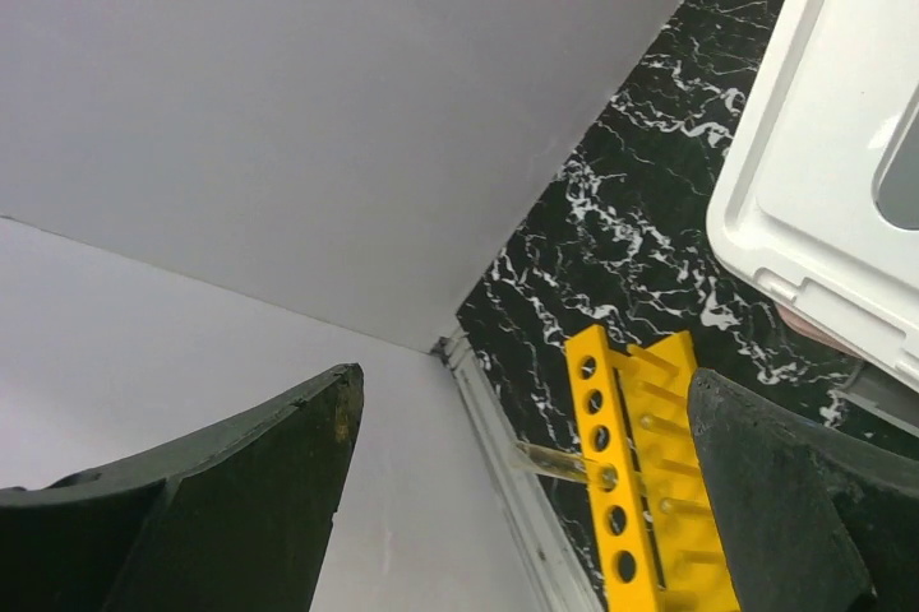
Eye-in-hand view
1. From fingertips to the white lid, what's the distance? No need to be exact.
Close to 222 millimetres.
